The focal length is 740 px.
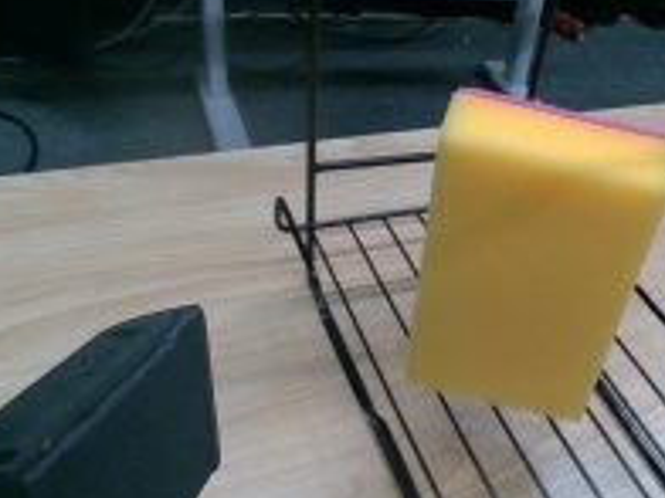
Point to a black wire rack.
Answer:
(510, 479)

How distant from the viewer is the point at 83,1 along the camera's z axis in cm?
139.0

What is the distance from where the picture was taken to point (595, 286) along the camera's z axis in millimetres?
221

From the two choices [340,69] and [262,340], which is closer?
[262,340]

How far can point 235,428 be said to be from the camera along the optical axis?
0.987 feet

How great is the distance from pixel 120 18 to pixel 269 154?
155.2 cm

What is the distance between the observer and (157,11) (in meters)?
1.875

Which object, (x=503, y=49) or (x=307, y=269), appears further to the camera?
(x=503, y=49)

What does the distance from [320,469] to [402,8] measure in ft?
6.220

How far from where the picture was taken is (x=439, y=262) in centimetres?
23.3

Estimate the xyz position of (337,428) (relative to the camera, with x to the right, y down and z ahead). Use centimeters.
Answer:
(0.3, 7.4, 30.2)

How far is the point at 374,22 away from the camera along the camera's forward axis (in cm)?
211.6

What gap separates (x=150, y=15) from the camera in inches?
73.67

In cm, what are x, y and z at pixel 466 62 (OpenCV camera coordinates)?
(36.4, -50.2, 198.0)

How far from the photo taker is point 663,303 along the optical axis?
368mm

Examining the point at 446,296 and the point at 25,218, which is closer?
the point at 446,296

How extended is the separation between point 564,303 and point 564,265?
0.015 m

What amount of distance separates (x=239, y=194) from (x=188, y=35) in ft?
5.470
